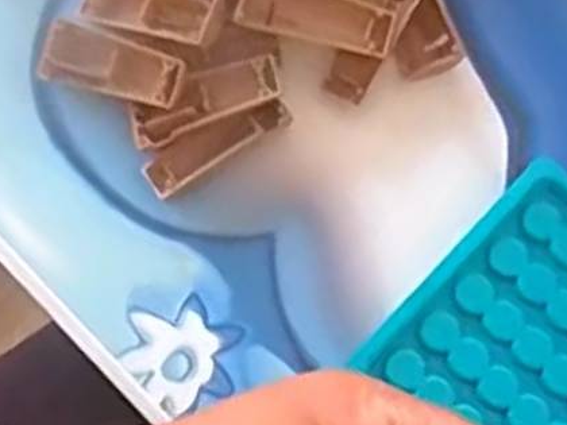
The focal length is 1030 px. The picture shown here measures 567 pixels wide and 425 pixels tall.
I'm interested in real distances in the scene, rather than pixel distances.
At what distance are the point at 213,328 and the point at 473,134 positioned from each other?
0.104 m

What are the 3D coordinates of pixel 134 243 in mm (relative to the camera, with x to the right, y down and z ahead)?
(-48, 10, 336)

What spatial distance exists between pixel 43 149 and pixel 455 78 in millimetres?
138

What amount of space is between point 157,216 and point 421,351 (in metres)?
0.093

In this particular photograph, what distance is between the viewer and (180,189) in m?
0.330

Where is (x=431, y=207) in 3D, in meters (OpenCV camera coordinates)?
(0.047, -0.002, 0.334)

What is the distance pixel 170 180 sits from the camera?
12.95 inches

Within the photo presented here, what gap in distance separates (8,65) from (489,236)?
169 mm

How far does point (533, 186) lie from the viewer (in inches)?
12.77

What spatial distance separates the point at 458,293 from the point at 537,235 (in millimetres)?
31

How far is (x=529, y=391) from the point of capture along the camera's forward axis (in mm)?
316

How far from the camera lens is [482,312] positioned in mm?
321

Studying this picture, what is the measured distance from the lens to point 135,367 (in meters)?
0.329

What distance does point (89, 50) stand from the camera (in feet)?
1.098

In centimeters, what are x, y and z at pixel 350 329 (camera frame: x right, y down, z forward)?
(2.1, 3.6, 32.8)

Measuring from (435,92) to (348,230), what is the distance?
0.175ft

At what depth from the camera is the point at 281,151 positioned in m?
0.339

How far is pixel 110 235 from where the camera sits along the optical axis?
337mm
